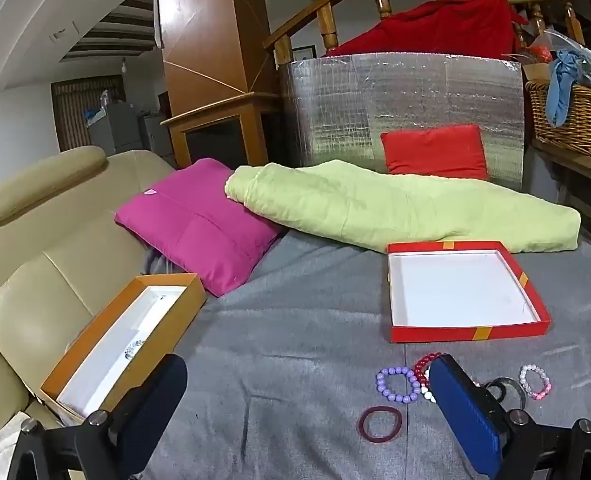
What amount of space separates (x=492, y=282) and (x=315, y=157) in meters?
0.934

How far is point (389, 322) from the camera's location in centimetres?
41.7

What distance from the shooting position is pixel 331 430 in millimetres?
270

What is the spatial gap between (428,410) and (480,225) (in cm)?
46.7

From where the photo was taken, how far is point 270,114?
109.8 centimetres

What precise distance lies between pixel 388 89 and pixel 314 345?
3.340ft

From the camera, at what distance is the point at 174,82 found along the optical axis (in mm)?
1002

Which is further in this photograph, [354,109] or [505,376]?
[354,109]

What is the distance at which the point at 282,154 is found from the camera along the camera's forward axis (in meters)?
1.200

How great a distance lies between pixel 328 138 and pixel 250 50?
0.506 meters

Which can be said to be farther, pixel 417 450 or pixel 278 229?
pixel 278 229

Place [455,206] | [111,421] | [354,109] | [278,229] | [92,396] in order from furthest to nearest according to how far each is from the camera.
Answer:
[354,109], [278,229], [455,206], [92,396], [111,421]

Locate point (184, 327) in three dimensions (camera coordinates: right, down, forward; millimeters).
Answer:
(-209, 157, 486)

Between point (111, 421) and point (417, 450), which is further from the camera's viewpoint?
point (417, 450)

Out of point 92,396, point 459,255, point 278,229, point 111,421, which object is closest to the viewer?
point 111,421

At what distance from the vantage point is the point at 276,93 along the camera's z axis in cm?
112.7

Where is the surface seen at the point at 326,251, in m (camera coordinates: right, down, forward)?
(0.070, 0.026, 0.642)

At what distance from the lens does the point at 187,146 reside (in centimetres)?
112.0

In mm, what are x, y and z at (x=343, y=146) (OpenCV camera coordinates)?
(199, -399, 1159)

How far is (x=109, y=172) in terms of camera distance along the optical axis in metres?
0.803

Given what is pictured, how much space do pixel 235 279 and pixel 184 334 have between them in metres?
0.159

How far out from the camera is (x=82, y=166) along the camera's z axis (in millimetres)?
662

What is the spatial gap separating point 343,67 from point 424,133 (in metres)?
0.415
